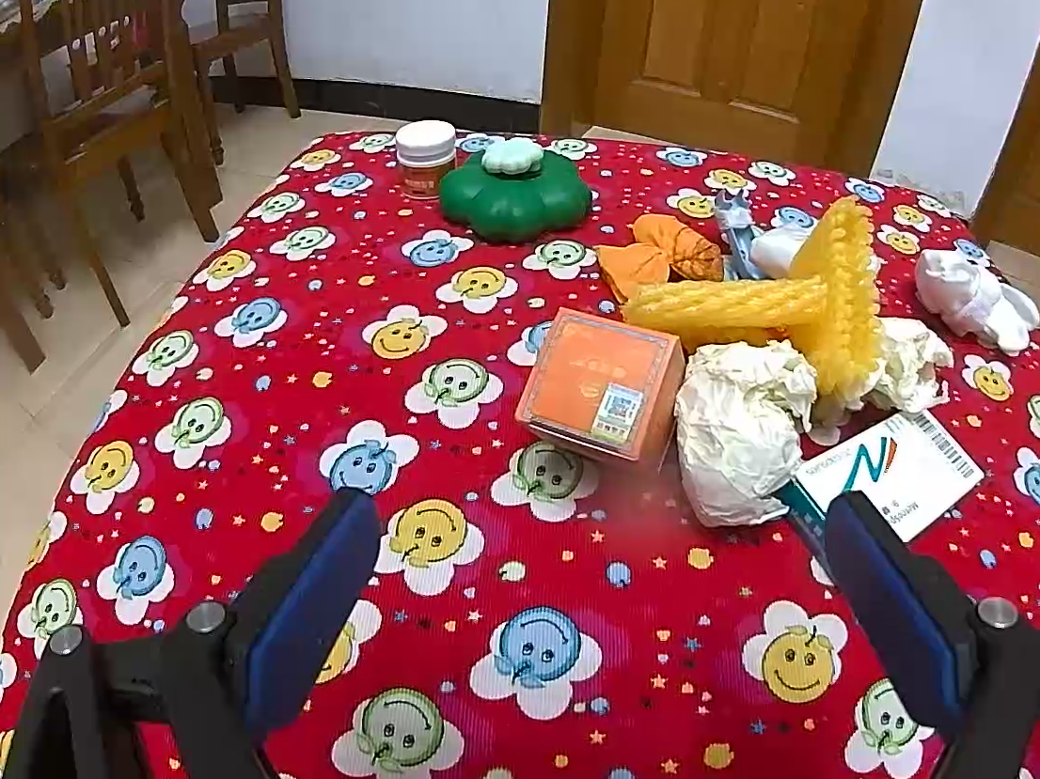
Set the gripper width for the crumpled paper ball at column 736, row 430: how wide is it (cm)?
4.4
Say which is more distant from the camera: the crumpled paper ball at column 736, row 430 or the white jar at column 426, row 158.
white jar
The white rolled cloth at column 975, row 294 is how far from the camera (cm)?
28.7
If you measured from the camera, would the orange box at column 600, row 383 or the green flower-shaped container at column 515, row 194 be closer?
orange box
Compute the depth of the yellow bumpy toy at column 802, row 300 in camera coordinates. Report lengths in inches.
8.3
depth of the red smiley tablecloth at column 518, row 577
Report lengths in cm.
18.5
